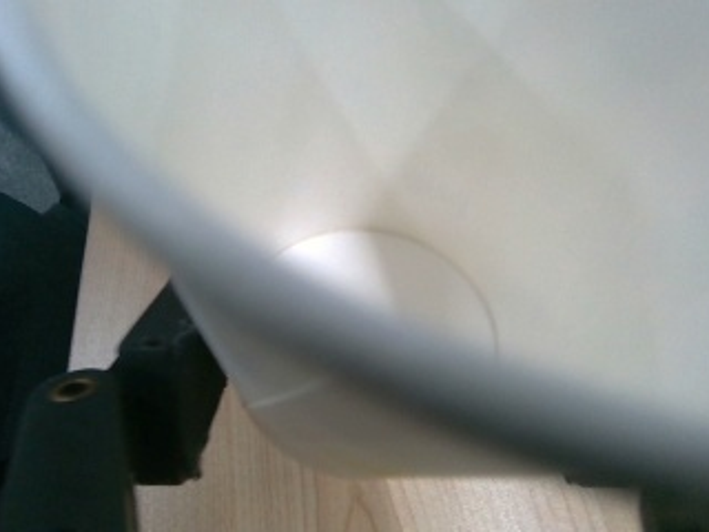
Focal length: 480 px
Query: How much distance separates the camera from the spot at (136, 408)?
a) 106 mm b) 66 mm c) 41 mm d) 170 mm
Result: b)
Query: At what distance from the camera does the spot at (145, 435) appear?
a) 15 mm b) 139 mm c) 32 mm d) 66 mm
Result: d)
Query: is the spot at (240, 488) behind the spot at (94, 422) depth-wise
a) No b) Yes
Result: b)
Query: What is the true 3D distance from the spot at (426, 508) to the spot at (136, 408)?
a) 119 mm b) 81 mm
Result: a)
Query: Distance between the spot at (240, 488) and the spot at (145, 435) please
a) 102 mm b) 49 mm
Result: a)
